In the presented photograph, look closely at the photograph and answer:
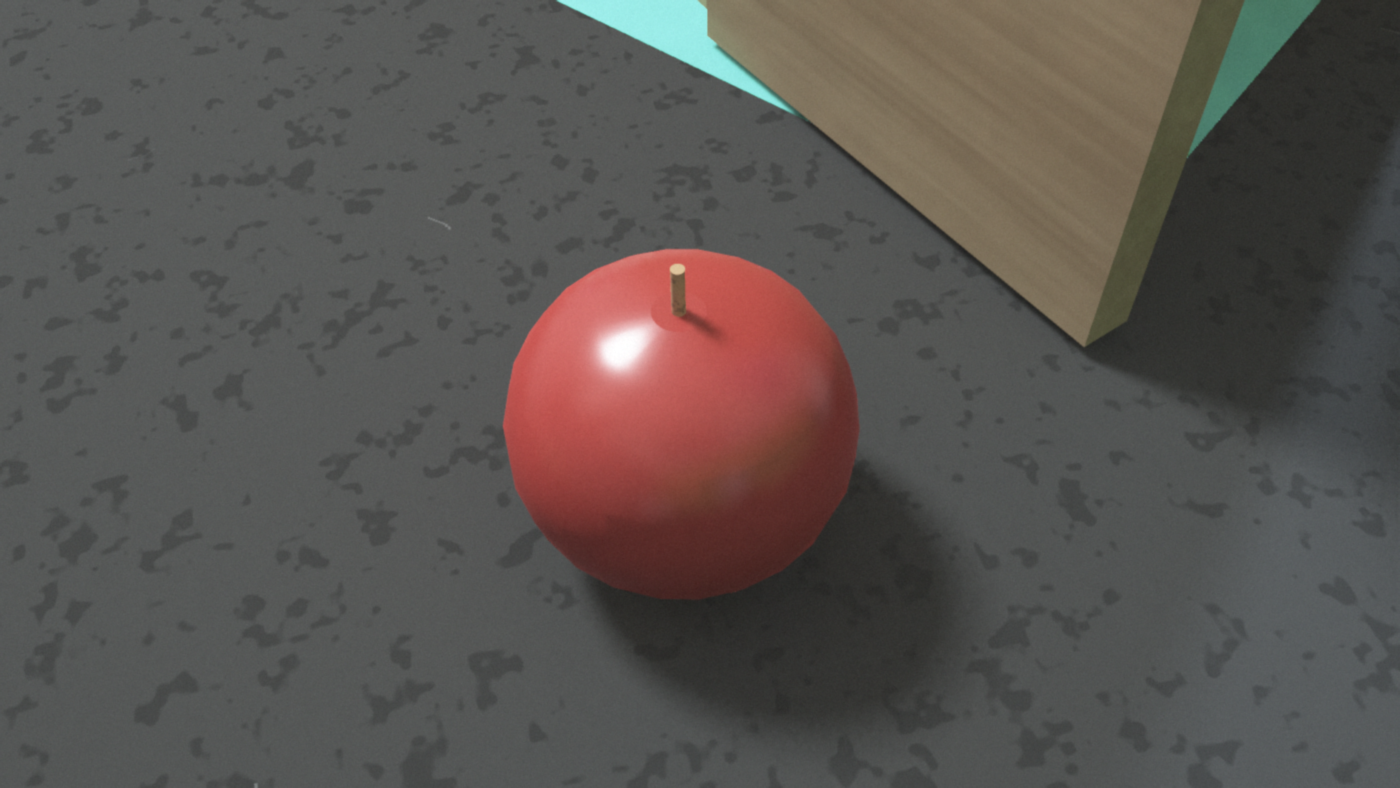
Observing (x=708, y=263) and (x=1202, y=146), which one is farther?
(x=1202, y=146)

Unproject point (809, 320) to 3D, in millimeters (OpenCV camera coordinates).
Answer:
(20, -13, 227)

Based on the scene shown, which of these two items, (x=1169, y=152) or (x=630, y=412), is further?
(x=1169, y=152)

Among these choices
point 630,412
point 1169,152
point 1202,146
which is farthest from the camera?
point 1202,146

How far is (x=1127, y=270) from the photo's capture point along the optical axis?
0.906 ft

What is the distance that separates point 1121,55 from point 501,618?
161mm

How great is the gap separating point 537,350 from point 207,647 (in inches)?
3.54

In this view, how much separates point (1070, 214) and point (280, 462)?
17.8 centimetres

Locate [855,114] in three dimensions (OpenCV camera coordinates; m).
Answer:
(0.040, -0.071, 0.323)

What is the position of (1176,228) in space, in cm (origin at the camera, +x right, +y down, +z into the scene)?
(12.0, -4.2, 31.9)

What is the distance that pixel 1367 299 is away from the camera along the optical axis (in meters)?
0.303

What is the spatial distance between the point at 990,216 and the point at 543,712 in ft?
0.499

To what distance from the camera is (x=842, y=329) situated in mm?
298

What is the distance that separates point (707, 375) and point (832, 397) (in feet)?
0.082

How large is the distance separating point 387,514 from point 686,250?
0.285ft

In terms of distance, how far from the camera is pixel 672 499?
0.691 ft

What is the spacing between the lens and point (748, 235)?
319 millimetres

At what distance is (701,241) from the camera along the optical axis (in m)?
0.317

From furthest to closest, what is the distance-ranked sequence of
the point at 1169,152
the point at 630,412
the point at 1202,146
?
the point at 1202,146
the point at 1169,152
the point at 630,412

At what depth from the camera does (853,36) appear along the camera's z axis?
30.9 centimetres

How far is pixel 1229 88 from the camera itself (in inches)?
13.97

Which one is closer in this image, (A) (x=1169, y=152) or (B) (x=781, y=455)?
(B) (x=781, y=455)

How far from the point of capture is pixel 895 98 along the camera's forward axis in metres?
0.306
